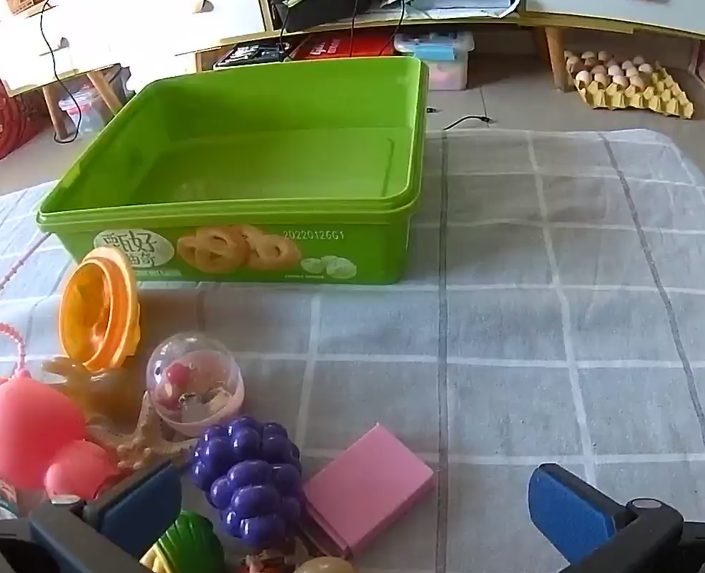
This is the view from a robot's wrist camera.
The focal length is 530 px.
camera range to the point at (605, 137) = 0.420 meters
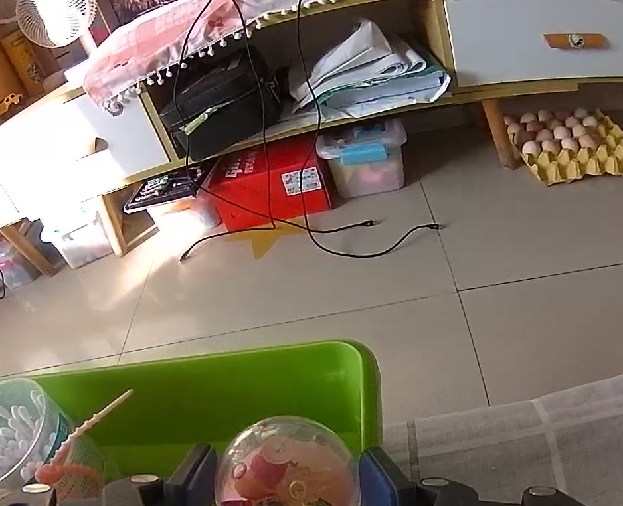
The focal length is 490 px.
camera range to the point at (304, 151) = 0.986 meters
